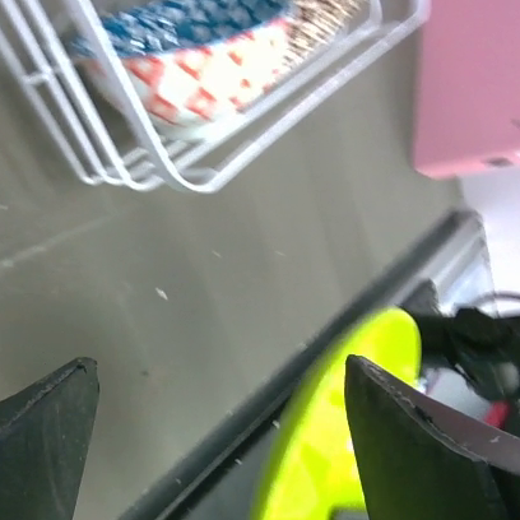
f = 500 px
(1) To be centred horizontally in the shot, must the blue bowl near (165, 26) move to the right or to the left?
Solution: right
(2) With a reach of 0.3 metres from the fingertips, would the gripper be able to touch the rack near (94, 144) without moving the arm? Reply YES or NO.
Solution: YES
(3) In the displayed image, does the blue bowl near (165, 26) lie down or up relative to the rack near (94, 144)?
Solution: up
